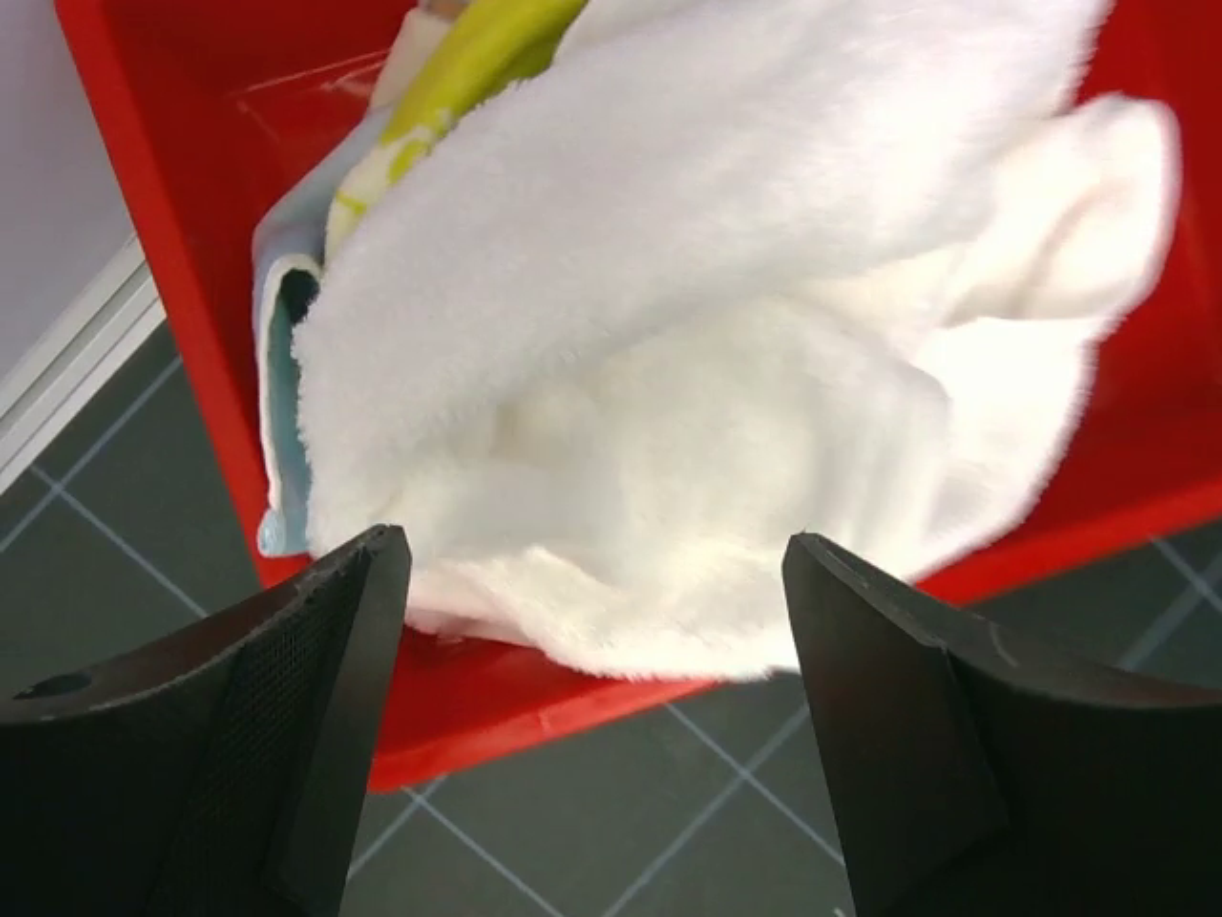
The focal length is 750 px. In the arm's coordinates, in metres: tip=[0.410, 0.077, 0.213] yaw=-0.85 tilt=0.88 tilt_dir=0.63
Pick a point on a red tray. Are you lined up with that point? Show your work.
Red tray: at (222, 96)
Where the gripper would land if it went straight down: (570, 524)
Gap right in the picture: about -0.133 m
Gap up in the picture: about 0.164 m
Picture right, in the arm's axes = (cos(yaw), sin(yaw)) = (cos(-0.85), sin(-0.85)) = (0.660, -0.751)
Picture up, in the arm's axes = (-sin(yaw), cos(yaw)) = (0.751, 0.660)
Move = gap right * picture right + gap up * picture up = -0.133 * (0.660, -0.751) + 0.164 * (0.751, 0.660) = (0.035, 0.208) m
Goal = tip + move = (0.410, 0.077) + (0.035, 0.208) = (0.445, 0.285) m
Length of the move = sqrt(0.035^2 + 0.208^2) = 0.211 m
Lined up (within 0.02 m)? 0.211 >= 0.02, so no
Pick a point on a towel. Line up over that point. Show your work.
Towel: at (707, 381)
Where the gripper would land if it went straight down: (570, 524)
Gap right in the picture: about 0.040 m
Gap up in the picture: about 0.043 m
Picture right, in the arm's axes = (cos(yaw), sin(yaw)) = (cos(-0.85), sin(-0.85)) = (0.660, -0.751)
Picture up, in the arm's axes = (-sin(yaw), cos(yaw)) = (0.751, 0.660)
Move = gap right * picture right + gap up * picture up = 0.040 * (0.660, -0.751) + 0.043 * (0.751, 0.660) = (0.059, -0.002) m
Goal = tip + move = (0.410, 0.077) + (0.059, -0.002) = (0.469, 0.075) m
Length of the move = sqrt(0.059^2 + (-0.002)^2) = 0.059 m
Lined up before the move (within 0.02 m)? 0.059 >= 0.02, so no
